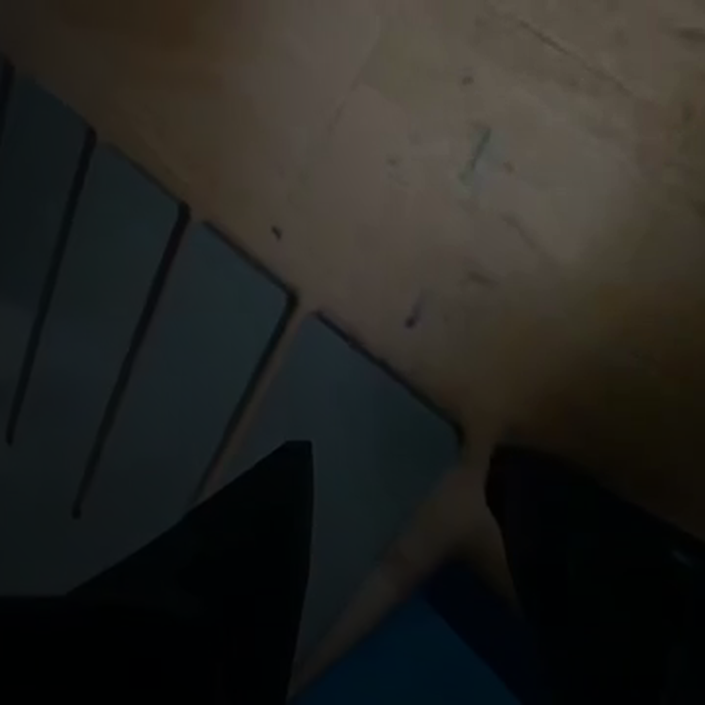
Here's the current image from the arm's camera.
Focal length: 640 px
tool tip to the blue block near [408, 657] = 1.6 in.
